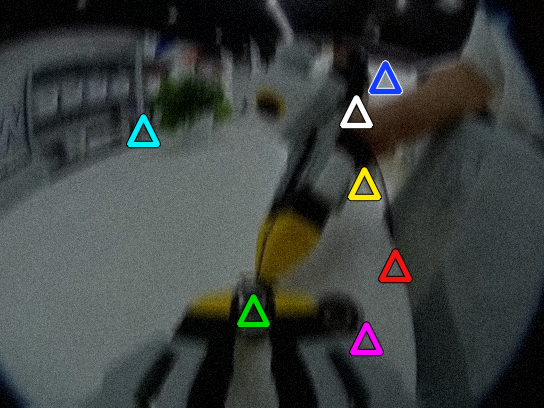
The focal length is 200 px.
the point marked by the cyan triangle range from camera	196.9 cm
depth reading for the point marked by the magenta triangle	10.4 cm
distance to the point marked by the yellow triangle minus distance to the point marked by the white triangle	20.7 cm
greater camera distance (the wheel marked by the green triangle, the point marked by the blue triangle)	the point marked by the blue triangle
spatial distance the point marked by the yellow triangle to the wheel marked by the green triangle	33.9 cm
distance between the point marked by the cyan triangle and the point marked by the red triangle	271.1 cm
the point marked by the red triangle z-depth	16.9 cm
